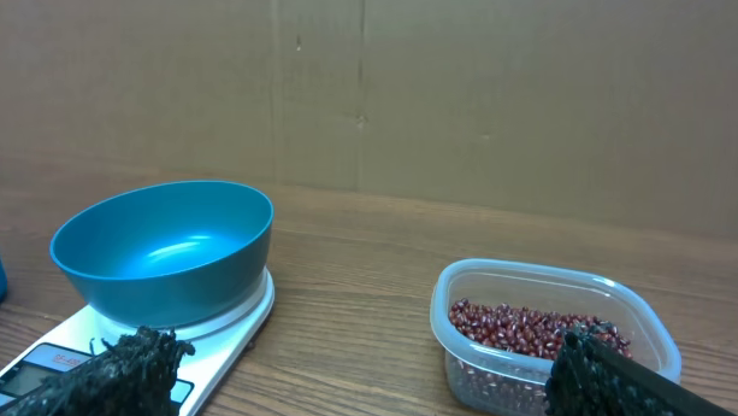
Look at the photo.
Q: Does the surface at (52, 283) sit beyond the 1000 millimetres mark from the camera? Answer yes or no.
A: No
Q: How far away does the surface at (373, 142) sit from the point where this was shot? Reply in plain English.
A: The camera's distance to the surface at (373, 142) comes out to 621 millimetres.
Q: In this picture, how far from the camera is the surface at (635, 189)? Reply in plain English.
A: The estimated depth of the surface at (635, 189) from the camera is 558 millimetres.
